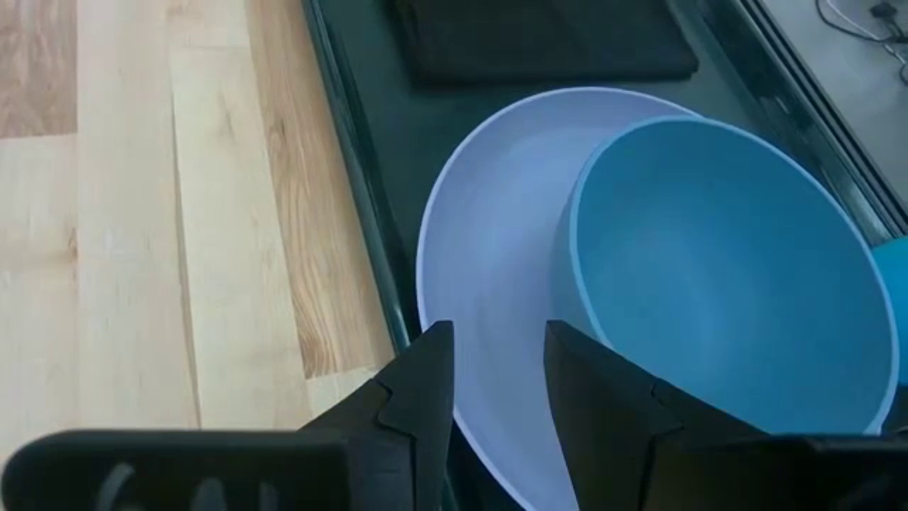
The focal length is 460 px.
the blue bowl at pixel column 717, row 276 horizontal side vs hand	right
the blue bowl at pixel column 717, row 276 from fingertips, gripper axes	right 5.4 inches / down 1.8 inches / forward 5.7 inches
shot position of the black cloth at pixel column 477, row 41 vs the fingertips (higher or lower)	higher
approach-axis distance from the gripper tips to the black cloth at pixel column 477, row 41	9.8 inches
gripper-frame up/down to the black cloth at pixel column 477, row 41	up 3.3 inches
